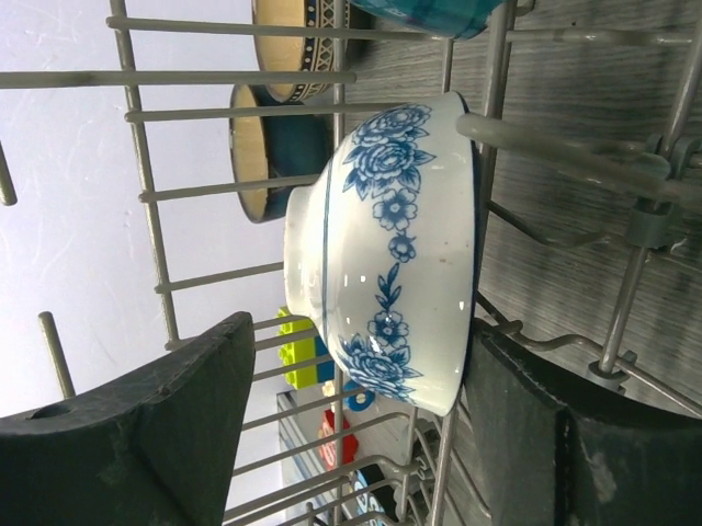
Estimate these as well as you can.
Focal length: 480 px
Relative to the camera, is point 257,135 farther off than point 637,164? (yes/no)
Yes.
Find the depth of point 420,433. Report lengths in centimetres. A rough figure will do.
28cm.
farther from camera: point 285,396 than point 607,408? (yes/no)
Yes.
the camera and point 553,299 less than 10cm apart? (yes/no)
No.
Does point 529,193 sit beyond the 40cm mark from the camera? (yes/no)
No.
